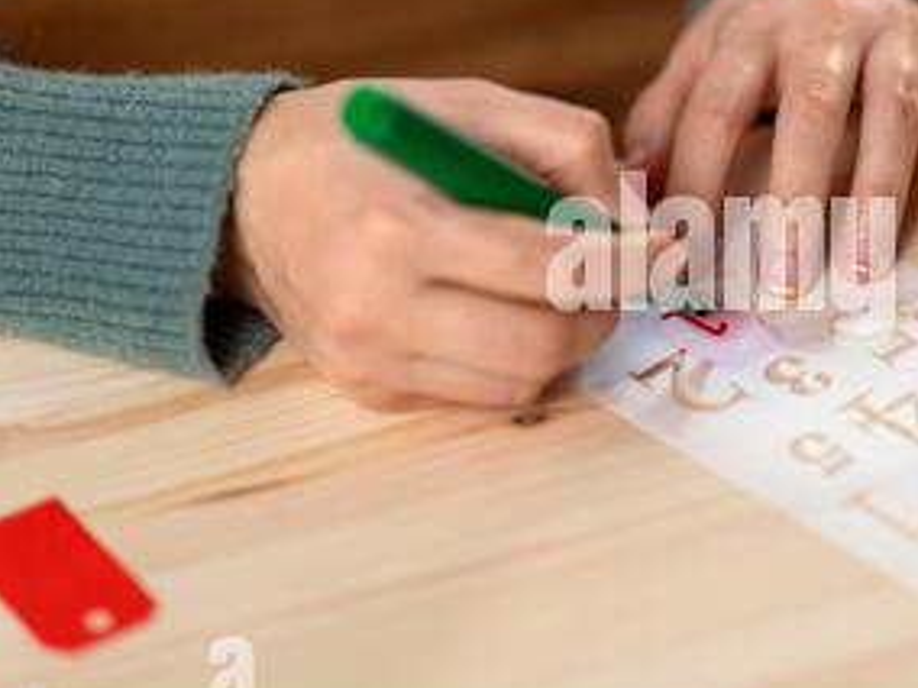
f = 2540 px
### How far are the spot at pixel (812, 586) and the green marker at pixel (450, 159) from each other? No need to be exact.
about 158mm

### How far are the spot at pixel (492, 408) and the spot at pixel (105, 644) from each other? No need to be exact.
about 135mm

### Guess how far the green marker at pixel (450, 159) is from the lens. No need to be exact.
about 721mm

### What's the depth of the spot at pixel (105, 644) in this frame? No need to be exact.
about 702mm

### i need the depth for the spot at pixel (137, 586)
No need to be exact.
about 717mm

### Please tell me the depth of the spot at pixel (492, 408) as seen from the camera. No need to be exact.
about 764mm

